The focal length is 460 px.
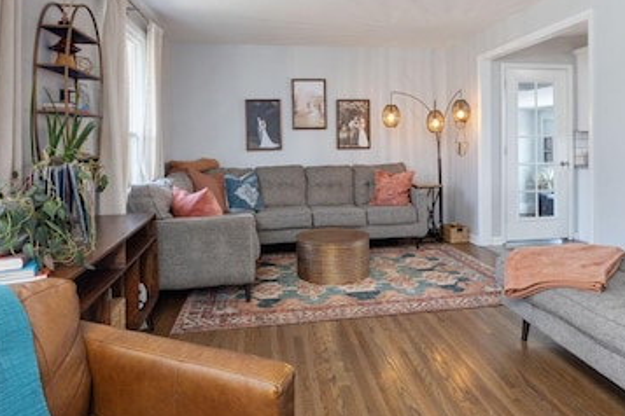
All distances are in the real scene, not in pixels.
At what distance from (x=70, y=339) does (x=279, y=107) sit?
4.58 metres

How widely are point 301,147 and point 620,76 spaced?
11.9 ft

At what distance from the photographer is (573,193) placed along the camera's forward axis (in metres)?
5.21

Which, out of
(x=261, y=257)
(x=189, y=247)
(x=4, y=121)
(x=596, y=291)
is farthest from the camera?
(x=261, y=257)

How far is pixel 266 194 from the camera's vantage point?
17.7ft

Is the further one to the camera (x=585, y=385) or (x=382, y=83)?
(x=382, y=83)

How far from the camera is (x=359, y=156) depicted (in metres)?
5.83

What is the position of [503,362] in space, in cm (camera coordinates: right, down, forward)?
(104, 82, 253)

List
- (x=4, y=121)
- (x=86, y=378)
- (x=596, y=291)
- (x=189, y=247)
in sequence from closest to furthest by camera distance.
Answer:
(x=86, y=378), (x=4, y=121), (x=596, y=291), (x=189, y=247)

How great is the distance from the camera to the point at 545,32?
362 centimetres

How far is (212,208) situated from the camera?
147 inches

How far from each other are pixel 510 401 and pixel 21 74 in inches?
105

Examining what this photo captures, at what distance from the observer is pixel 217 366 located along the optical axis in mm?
1266

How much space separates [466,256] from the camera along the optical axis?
462 centimetres

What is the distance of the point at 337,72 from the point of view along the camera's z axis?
5.63m

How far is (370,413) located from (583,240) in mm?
4181

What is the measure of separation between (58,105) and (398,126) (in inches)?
165

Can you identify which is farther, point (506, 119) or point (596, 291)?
point (506, 119)

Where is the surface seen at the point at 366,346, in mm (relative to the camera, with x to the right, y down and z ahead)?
(327, 787, 2757)

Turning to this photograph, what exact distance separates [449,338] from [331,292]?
43.4 inches

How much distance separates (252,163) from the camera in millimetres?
5711

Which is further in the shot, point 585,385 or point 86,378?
point 585,385

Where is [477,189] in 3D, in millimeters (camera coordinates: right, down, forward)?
(1867, -229, 5054)
